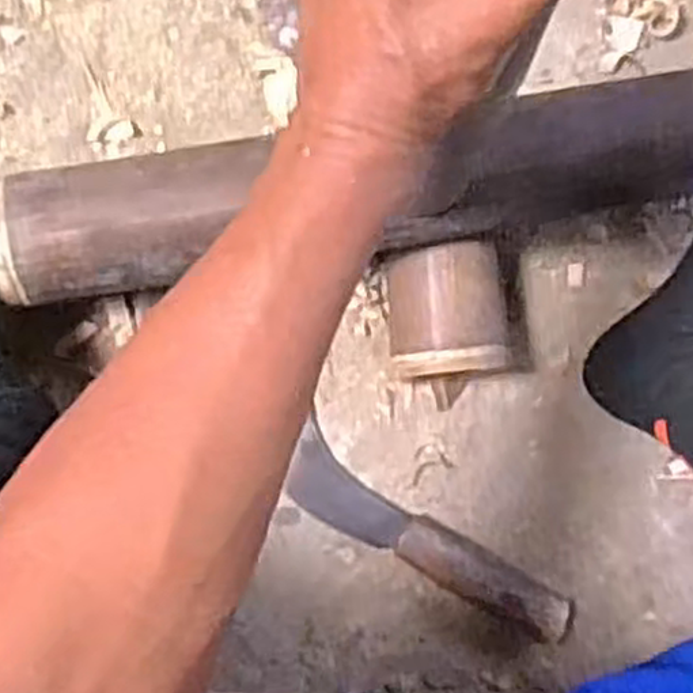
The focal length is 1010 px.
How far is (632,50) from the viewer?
0.741 metres

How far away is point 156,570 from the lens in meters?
0.296

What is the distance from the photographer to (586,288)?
2.413 feet

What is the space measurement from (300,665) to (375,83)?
0.468 meters

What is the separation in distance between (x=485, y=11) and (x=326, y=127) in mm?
65

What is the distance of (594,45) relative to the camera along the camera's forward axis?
74.0 cm

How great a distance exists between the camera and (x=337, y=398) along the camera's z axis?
708mm

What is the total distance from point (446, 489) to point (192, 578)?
42.8 centimetres

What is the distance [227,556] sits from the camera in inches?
12.43

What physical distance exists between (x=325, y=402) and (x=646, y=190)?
0.834 ft

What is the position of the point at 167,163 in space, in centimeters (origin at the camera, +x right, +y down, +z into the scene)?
(-10.7, -10.9, 60.9)

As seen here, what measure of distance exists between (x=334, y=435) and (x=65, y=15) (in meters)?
0.339

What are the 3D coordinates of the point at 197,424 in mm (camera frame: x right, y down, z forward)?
(-46, 25, 313)

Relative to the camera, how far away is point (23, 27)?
2.265ft

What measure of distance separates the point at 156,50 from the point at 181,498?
47.2 cm

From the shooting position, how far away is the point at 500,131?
0.613 m

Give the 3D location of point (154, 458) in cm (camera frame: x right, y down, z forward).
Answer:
(-5.9, 3.5, 30.7)

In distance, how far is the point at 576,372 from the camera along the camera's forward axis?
727 mm
